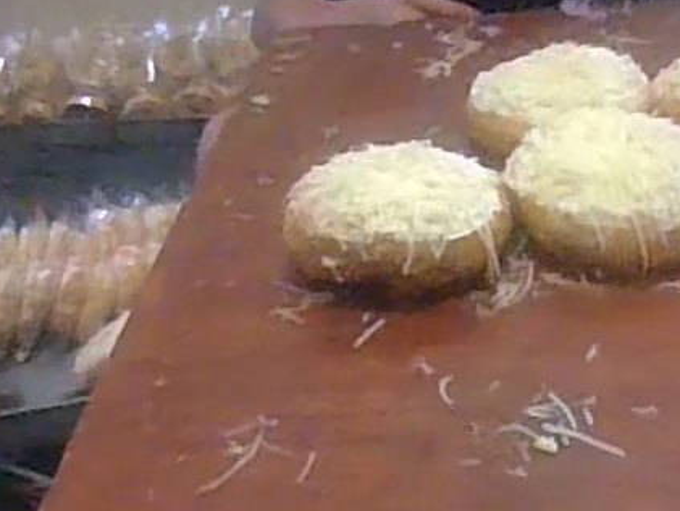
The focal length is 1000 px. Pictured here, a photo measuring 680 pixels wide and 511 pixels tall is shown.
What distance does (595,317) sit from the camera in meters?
0.40

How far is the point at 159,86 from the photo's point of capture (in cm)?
203.9

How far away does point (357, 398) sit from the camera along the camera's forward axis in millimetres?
379

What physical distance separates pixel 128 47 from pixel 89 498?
179.5cm

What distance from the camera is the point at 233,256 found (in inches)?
18.89

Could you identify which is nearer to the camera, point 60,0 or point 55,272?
point 55,272

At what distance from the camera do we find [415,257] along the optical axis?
1.344 ft

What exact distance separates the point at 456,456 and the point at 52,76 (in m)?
1.86

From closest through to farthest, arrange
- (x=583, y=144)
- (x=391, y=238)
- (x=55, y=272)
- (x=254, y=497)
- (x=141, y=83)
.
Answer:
(x=254, y=497) < (x=391, y=238) < (x=583, y=144) < (x=55, y=272) < (x=141, y=83)

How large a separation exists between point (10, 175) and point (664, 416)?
6.284 feet

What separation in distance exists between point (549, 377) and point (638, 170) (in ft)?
0.37

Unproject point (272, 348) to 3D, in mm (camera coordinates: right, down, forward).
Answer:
(-27, 38, 412)

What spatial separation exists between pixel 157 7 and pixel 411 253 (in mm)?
1963

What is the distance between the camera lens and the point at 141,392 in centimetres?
39.4

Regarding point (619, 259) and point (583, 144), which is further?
point (583, 144)

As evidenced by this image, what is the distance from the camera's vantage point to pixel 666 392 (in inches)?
14.15

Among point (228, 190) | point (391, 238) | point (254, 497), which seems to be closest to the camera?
point (254, 497)

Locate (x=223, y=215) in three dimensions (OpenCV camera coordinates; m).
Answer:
(-0.059, -0.020, 0.514)

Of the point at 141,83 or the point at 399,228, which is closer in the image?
the point at 399,228

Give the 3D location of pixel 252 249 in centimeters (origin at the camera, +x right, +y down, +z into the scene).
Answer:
(-4.1, -0.3, 48.2)

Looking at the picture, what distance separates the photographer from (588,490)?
0.32m

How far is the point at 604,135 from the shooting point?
0.46 metres

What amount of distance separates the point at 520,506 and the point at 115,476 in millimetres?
141
